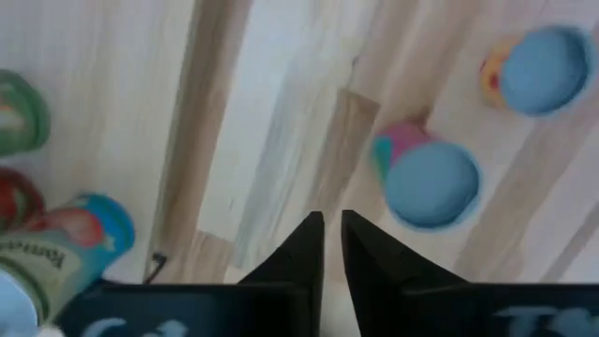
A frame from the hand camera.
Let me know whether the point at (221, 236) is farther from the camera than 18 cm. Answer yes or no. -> yes
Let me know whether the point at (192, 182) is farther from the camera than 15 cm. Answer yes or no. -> yes
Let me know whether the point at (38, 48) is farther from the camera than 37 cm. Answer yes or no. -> no
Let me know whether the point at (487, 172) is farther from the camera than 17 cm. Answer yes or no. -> yes
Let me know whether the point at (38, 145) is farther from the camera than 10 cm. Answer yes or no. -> yes
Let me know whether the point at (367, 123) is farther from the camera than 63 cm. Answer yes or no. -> no
